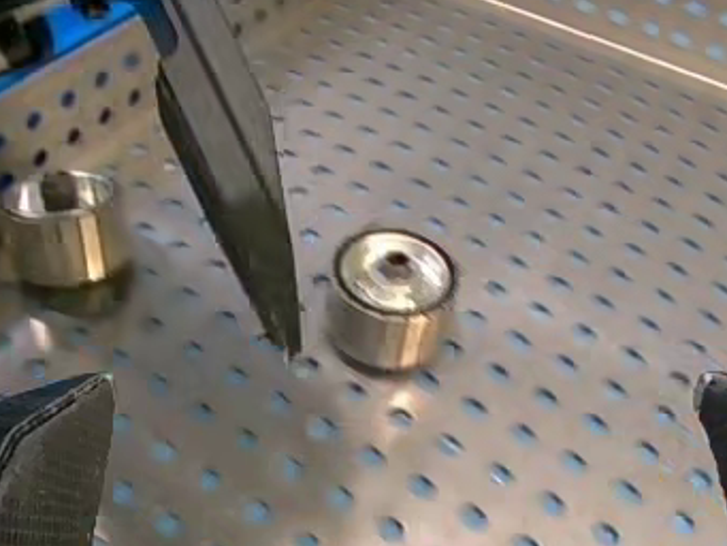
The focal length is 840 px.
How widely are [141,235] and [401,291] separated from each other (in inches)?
3.64

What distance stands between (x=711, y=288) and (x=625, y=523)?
0.100 metres

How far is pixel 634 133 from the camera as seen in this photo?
0.343m

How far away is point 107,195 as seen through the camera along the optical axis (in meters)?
0.244

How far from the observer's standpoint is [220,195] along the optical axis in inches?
5.67

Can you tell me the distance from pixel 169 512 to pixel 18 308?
8.2cm

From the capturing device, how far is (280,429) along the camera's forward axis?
0.737 ft

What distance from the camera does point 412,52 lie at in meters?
0.369

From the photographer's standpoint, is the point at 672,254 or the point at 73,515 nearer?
the point at 73,515

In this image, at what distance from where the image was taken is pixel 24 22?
159mm

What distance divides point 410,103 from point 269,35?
72 millimetres

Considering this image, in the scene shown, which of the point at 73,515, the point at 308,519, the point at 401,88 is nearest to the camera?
the point at 73,515

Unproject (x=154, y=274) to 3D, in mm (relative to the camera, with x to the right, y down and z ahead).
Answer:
(-65, 1, 259)

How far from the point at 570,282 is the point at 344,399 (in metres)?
0.090

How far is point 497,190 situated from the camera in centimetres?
30.6

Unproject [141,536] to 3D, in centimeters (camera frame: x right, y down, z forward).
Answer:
(-5.4, 6.4, 19.7)

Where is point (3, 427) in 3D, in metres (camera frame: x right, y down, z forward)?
(-0.034, 0.014, 0.076)

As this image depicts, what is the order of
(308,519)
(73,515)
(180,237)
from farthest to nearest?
(180,237), (308,519), (73,515)

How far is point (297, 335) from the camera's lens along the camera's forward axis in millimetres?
153

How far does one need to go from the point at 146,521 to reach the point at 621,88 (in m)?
0.269

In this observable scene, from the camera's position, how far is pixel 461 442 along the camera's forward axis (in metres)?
0.229

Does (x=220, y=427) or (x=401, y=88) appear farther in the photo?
(x=401, y=88)

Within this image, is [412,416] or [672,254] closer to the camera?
[412,416]
